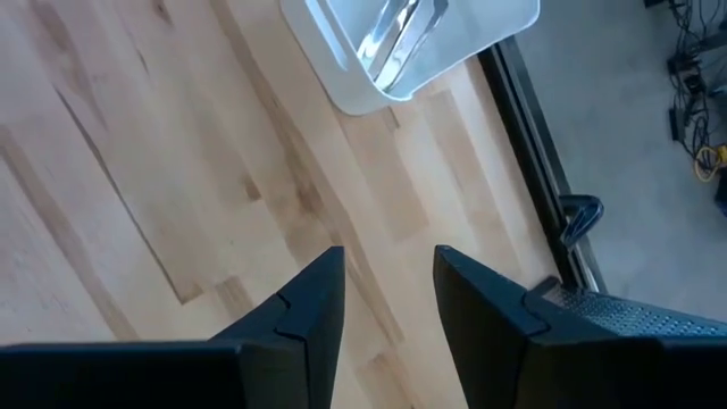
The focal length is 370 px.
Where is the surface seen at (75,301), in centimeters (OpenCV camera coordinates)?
(-18.7, 6.5, 23.9)

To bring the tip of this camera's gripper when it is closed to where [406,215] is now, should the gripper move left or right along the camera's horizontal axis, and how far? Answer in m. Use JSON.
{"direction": "right", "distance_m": 0.031}

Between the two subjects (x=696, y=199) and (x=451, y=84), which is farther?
(x=696, y=199)

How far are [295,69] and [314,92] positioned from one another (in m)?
0.023

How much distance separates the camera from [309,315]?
0.215 feet

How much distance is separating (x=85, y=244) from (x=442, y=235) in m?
0.292

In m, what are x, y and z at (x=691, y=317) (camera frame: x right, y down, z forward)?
(0.275, 0.097, 0.306)

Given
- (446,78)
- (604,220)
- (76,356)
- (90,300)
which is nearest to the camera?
(76,356)

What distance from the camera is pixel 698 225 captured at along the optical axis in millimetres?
2261

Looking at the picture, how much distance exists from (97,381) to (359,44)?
13.14 inches

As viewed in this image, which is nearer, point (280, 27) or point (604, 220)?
point (280, 27)

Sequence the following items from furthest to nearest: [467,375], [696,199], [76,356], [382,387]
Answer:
1. [696,199]
2. [382,387]
3. [467,375]
4. [76,356]

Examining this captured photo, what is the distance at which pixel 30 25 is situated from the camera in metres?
0.234

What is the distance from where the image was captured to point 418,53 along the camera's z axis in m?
0.342

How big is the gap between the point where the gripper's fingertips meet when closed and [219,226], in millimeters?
207

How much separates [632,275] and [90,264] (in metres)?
2.381

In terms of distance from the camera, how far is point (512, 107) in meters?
0.394

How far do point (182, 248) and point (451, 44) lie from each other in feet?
0.987

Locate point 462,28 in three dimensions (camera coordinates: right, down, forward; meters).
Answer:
(0.101, -0.171, 0.366)

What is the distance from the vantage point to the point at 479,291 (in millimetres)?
76

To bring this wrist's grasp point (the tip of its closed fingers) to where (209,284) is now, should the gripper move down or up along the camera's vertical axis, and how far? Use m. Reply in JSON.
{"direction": "down", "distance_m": 0.043}

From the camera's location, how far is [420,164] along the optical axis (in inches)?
14.18

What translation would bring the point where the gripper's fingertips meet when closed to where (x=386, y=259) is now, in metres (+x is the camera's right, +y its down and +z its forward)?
(0.012, 0.035, 0.231)

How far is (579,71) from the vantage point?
1836mm

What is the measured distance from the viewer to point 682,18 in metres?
2.212

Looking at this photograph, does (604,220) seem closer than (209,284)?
No

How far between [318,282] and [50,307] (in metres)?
0.248
